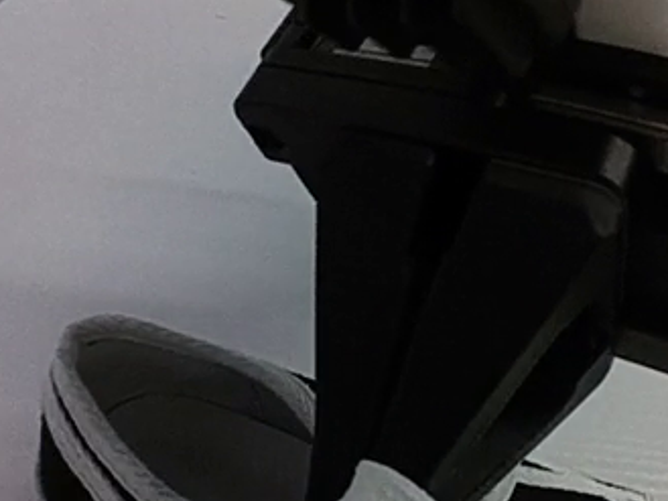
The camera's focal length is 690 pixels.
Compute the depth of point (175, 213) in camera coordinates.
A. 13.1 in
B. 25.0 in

A.

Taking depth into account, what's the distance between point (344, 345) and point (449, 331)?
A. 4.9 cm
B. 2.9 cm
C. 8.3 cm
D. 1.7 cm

D.

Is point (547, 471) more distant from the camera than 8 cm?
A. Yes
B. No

A.

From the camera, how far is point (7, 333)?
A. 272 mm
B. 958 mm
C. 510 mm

A.

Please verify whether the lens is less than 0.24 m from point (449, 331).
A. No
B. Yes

B.

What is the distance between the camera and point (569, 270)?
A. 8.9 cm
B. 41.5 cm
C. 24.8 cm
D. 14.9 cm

A.

